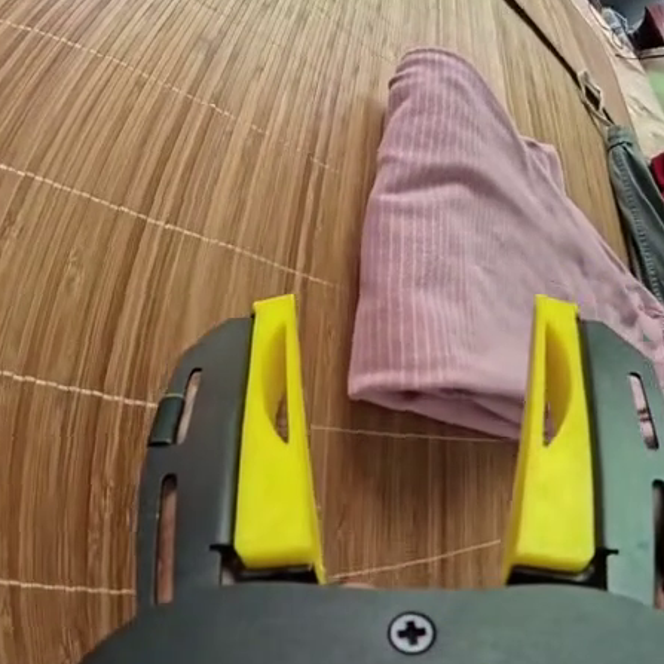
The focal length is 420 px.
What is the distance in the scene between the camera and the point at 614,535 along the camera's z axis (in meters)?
0.056

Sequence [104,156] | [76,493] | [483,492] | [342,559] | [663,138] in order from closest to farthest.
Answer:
[76,493], [104,156], [342,559], [483,492], [663,138]

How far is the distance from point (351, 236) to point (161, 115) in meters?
0.122

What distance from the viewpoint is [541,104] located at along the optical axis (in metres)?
0.492

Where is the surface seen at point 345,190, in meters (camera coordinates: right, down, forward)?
(0.006, -0.084, 0.243)

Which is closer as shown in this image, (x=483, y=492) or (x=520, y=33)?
(x=483, y=492)

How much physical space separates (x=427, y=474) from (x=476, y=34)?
49.6 cm

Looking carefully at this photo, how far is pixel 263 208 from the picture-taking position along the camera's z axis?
0.679 feet

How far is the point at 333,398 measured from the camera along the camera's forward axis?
0.693ft

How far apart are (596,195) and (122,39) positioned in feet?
2.167

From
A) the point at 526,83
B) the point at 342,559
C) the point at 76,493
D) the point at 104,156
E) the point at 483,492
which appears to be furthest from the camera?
the point at 526,83

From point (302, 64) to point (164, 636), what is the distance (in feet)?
0.943

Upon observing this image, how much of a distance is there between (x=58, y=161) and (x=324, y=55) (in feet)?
0.636

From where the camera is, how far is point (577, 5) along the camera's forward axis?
97.2cm

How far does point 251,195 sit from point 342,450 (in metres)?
0.135

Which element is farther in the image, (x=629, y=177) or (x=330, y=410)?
(x=629, y=177)

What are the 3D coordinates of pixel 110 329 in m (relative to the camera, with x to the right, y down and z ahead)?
(-0.088, 0.000, 0.156)

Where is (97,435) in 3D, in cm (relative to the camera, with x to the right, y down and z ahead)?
(-9.0, 3.9, 14.6)

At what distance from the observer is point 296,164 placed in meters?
0.224

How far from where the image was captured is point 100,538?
137 mm

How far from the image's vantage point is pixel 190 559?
0.065 metres

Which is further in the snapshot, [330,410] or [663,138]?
[663,138]

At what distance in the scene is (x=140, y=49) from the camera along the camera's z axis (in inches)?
6.99
